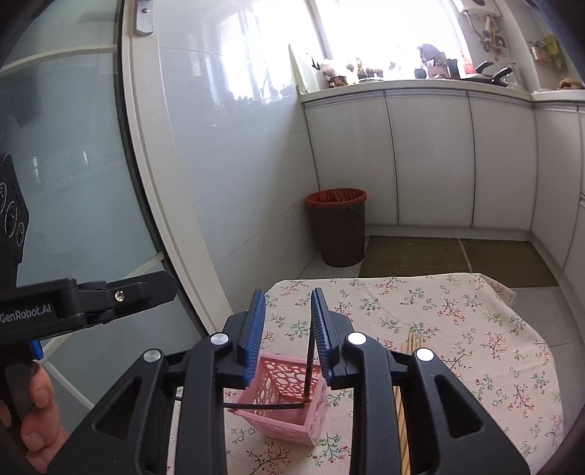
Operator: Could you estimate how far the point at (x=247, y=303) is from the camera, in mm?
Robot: Approximately 682 mm.
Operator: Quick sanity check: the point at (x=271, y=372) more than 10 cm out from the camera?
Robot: Yes.
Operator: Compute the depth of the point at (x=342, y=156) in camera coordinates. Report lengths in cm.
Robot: Approximately 101 cm.
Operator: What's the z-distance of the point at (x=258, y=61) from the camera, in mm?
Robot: Approximately 647 mm.
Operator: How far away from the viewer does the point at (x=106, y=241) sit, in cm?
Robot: Approximately 24 cm.
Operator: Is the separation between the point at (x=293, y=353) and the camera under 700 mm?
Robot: Yes.
